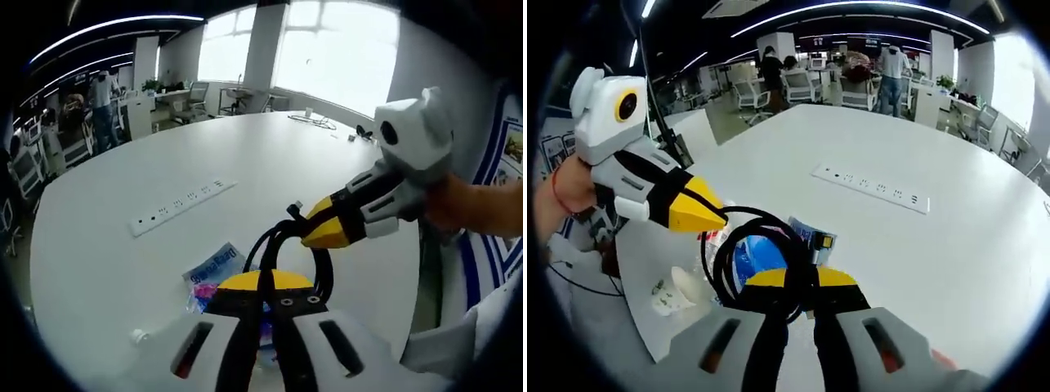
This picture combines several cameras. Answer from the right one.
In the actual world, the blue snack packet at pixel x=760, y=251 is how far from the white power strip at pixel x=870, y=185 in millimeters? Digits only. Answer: 280
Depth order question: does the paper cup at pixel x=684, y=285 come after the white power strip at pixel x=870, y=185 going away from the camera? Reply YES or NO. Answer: NO
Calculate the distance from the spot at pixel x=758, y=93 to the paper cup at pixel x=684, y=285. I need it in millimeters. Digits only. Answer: 3396
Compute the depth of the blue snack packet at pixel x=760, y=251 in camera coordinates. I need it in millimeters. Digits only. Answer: 259
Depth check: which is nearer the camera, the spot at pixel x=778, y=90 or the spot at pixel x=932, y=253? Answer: spot at pixel x=932, y=253
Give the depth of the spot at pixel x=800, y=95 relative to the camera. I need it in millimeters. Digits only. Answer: 2536
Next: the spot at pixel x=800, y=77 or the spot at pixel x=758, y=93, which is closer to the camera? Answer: spot at pixel x=800, y=77
